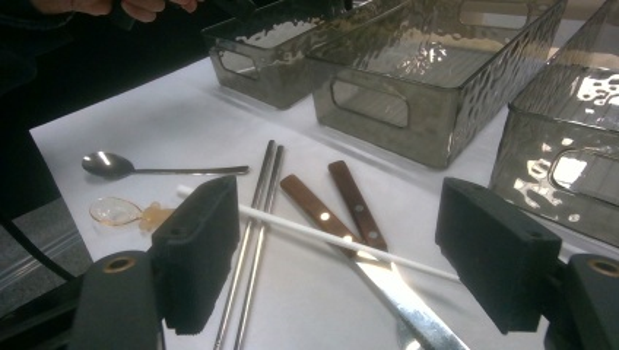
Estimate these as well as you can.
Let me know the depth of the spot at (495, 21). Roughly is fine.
399 mm
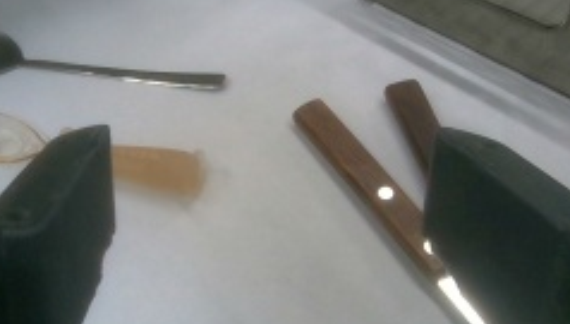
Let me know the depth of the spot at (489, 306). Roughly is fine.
89 mm
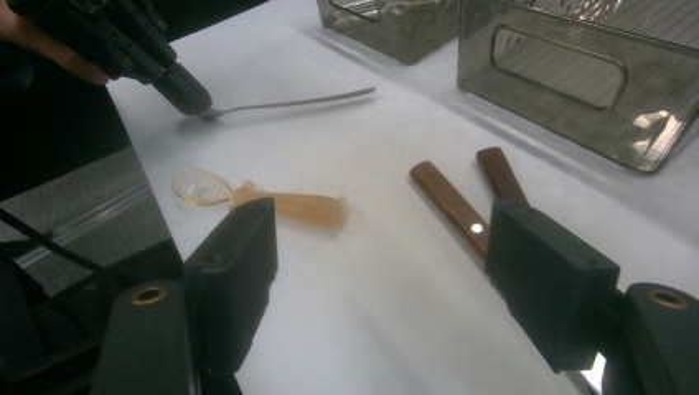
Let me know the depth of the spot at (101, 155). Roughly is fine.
1309 mm
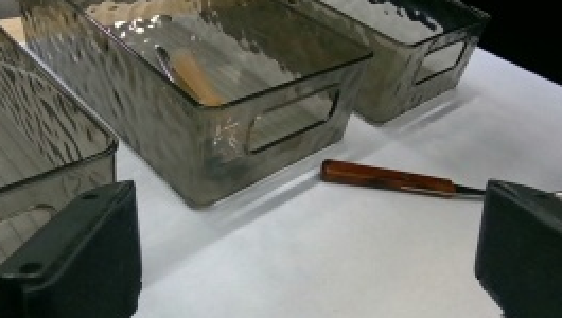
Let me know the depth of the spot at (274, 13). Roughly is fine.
385 mm
